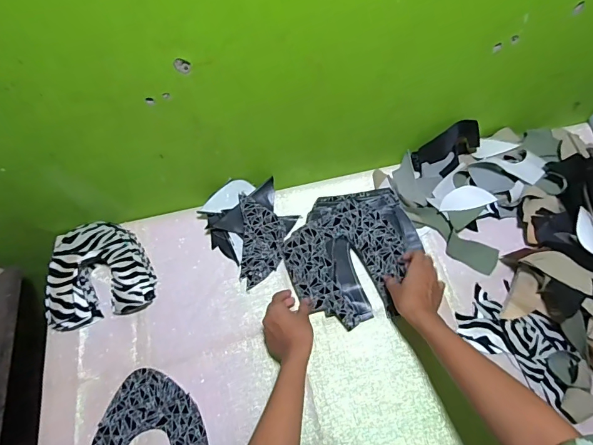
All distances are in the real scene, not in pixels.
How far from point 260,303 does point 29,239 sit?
465 mm

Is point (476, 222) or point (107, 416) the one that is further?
point (476, 222)

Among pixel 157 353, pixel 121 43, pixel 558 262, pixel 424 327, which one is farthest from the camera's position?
pixel 157 353

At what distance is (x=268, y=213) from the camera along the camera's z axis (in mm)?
780

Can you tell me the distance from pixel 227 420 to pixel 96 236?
1.284 ft

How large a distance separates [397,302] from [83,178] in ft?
1.839

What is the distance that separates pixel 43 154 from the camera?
648mm

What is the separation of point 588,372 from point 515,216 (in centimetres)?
27.9

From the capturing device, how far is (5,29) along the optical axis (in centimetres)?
46.0

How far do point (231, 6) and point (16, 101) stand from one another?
30.3 cm

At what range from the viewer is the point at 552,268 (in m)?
0.624

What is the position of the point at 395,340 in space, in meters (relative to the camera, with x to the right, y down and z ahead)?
(0.166, 0.197, 0.685)

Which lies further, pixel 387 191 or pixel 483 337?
pixel 387 191

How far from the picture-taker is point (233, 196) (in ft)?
2.552

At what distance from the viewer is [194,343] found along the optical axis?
72.3 centimetres

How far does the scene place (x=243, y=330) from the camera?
72.5 centimetres

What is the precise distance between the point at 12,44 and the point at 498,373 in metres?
0.663

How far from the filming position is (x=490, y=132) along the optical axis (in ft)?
2.621

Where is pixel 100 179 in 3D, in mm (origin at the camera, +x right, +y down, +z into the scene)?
(-337, -75, 724)

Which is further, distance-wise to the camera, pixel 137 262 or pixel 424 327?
pixel 137 262

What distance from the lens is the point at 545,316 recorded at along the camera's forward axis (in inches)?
26.01

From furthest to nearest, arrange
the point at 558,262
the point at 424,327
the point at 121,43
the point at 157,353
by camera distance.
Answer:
the point at 157,353, the point at 558,262, the point at 424,327, the point at 121,43

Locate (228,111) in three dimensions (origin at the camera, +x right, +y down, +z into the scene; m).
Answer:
(-0.105, -0.173, 0.637)
